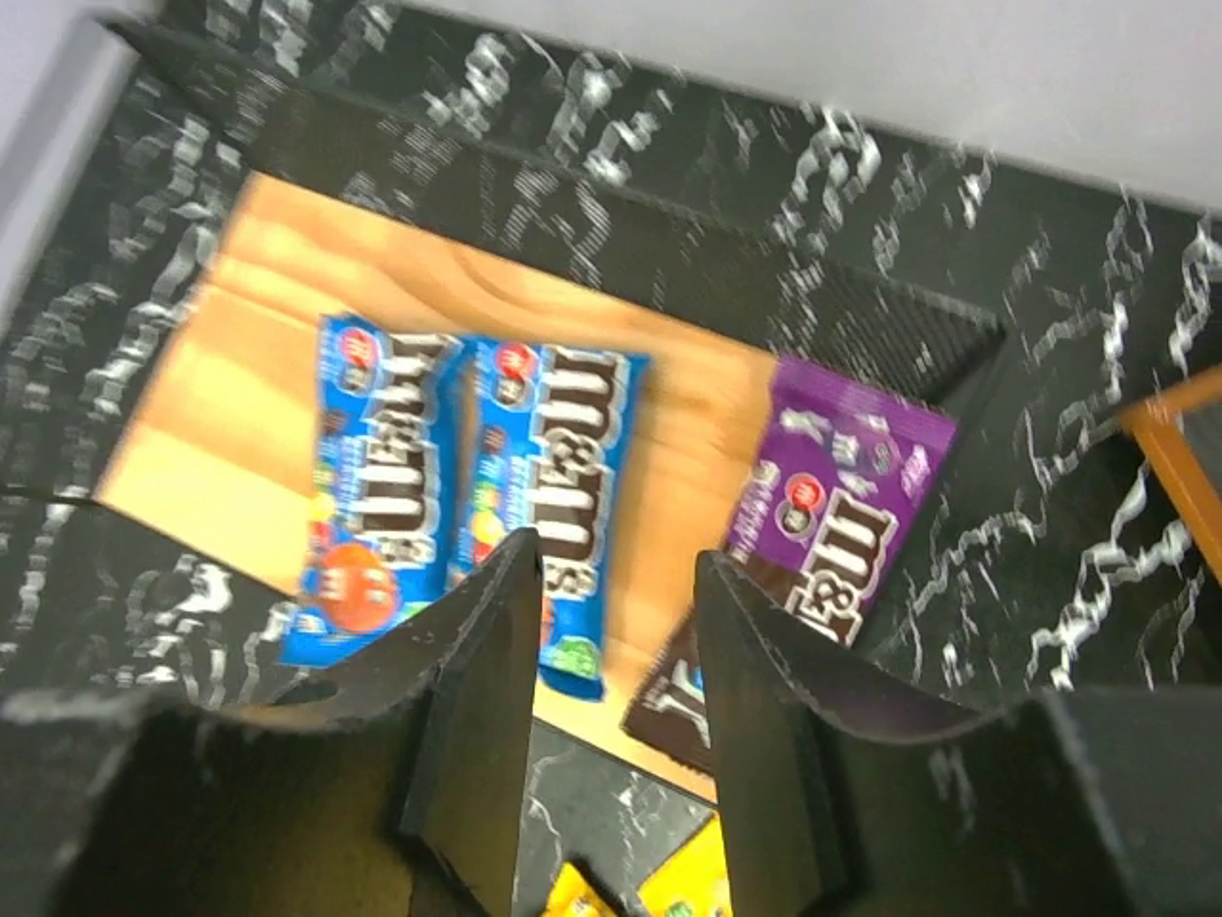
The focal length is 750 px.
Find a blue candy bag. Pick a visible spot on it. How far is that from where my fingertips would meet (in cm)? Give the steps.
Where the fingertips would meet: at (609, 564), depth ≈ 14.9 cm
Blue candy bag: at (558, 405), depth ≈ 25.3 cm
Ahead = object depth − fingertip depth = 25.3 − 14.9 = 10.4 cm
Right of the fingertips ≈ -1.9 cm
Down from the fingertips ≈ -4.0 cm
Total distance = √(ahead² + right² + down²) = √(10.4² + (-1.9)² + (-4.0)²) = 11.3 cm
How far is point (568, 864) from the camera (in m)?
0.40
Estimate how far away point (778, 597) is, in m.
0.24
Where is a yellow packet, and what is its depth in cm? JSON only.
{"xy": [690, 887], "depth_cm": 39.1}
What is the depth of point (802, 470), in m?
0.24
